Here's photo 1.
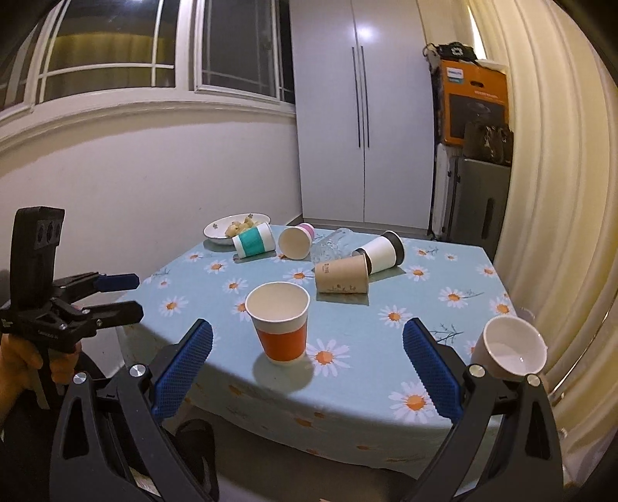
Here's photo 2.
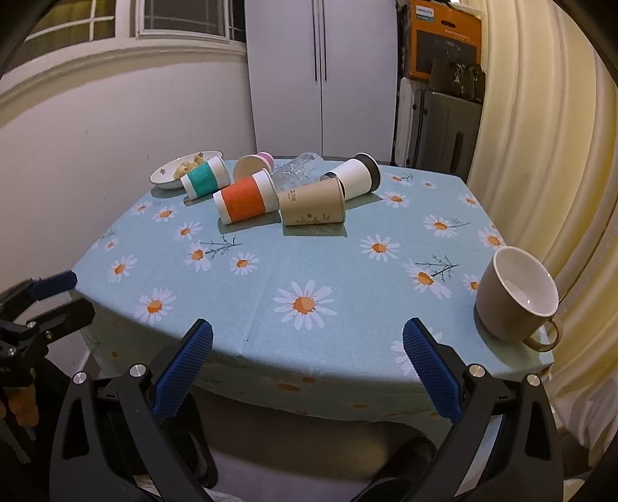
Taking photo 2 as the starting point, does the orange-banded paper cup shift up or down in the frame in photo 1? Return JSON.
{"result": "down"}
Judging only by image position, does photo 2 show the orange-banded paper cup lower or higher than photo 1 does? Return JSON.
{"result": "higher"}
